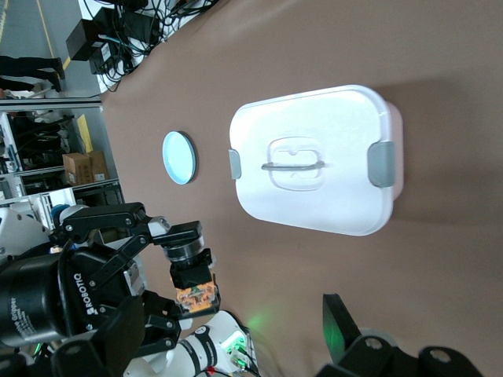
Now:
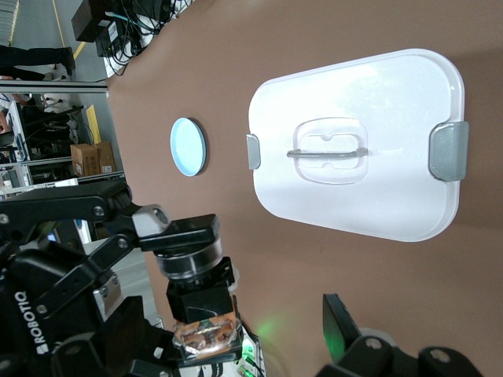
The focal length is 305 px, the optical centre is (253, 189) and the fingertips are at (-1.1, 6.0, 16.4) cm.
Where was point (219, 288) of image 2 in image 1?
[202, 266]
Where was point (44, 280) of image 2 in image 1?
[93, 265]
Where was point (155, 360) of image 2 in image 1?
[163, 315]
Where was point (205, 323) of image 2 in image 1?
[194, 289]
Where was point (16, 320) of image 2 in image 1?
[74, 291]
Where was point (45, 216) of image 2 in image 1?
[95, 225]
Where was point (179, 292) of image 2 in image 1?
[178, 269]
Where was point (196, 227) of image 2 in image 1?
[187, 229]
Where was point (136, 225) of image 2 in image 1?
[150, 229]
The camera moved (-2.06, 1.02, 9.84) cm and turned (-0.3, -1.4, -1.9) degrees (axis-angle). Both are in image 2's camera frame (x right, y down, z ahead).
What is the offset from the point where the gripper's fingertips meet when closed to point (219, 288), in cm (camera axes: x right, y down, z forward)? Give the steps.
Match in image 1: (202, 266)
Lens distortion: small
With the camera's turn undone = (202, 266) rotated by (0.3, 1.4, 1.9) degrees = (207, 262)
Shift in y = 262 − 288 = -26 px
Pixels from centre = 262 − 189 = 73 px
Depth = (focal length × move down − pixels from centre × move ahead) ÷ shift = (305 × 1.02 − 73 × 9.84) ÷ (-26) = (311.1 − 718.32) ÷ (-26) = -407.22 ÷ (-26) = 15.7 cm
Right of the camera = (x − centre x) × depth ÷ focal length = (219 − 253) × 15.7 ÷ 305 = -1.8 cm
Down from the camera = (y − centre y) × depth ÷ focal length = (288 − 189) × 15.7 ÷ 305 = 5.1 cm
Offset = (right, down, depth) − fingertips = (-1.8, 5.1, 15.7) − (-1.1, 6.0, 16.4) = (-0.7, -0.9, -0.7) cm
Between the fingers? yes
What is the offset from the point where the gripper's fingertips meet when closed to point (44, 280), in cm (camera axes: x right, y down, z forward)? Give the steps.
Match in image 1: (93, 265)
Lens distortion: small
With the camera's turn undone = (93, 265) rotated by (0.3, 1.4, 1.9) degrees = (100, 257)
Shift in x = 100 − 44 = 56 px
Pixels from centre = 100 − 253 = -153 px
Depth = (focal length × move right − pixels from centre × move ahead) ÷ shift = (305 × (-2.06) − (-153) × 9.84) ÷ 56 = (-628.3 − (-1505.52)) ÷ 56 = 877.22 ÷ 56 = 15.7 cm
Right of the camera ≈ -10.9 cm
Down from the camera ≈ 4.7 cm
Offset = (right, down, depth) − fingertips = (-10.9, 4.7, 15.7) − (-1.1, 6.0, 16.4) = (-9.8, -1.3, -0.7) cm
Between the fingers? no
